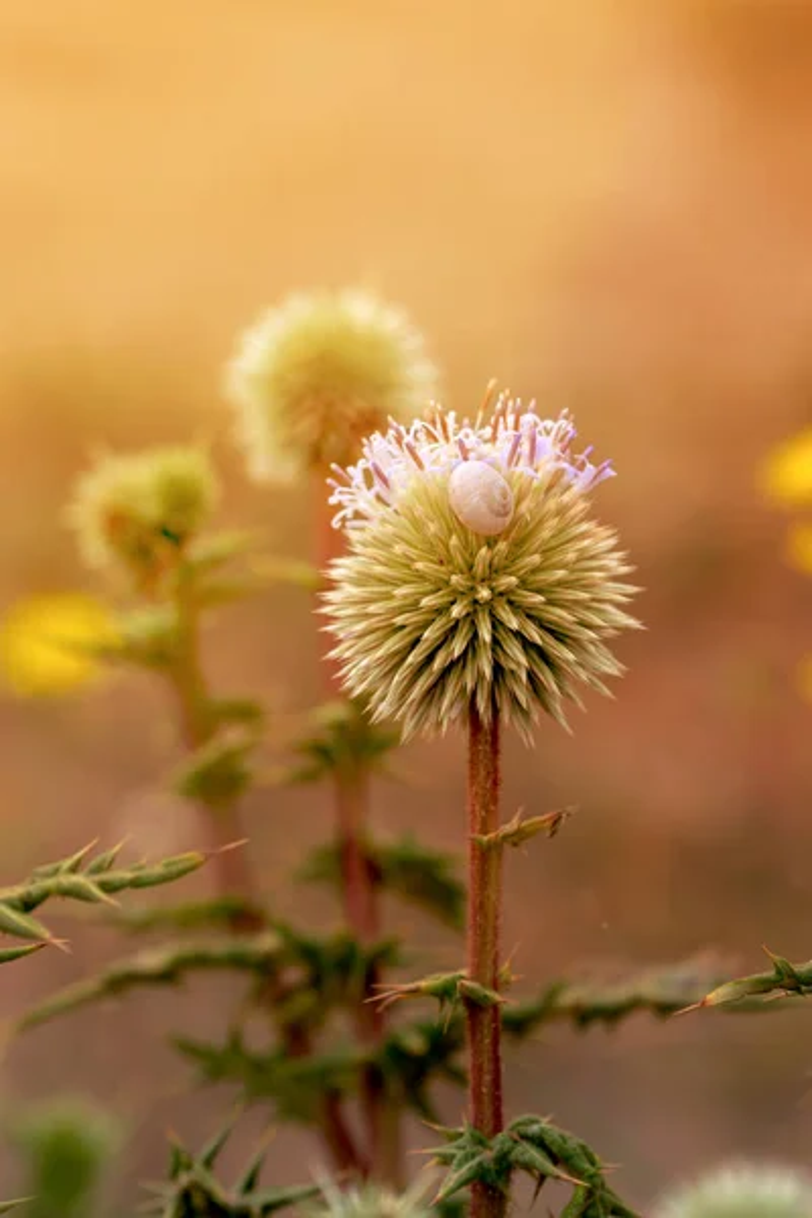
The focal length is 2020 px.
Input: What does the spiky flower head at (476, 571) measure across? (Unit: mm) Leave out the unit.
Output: 44
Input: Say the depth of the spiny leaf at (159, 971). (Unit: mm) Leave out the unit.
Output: 342
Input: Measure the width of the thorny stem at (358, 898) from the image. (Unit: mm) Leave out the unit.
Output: 6
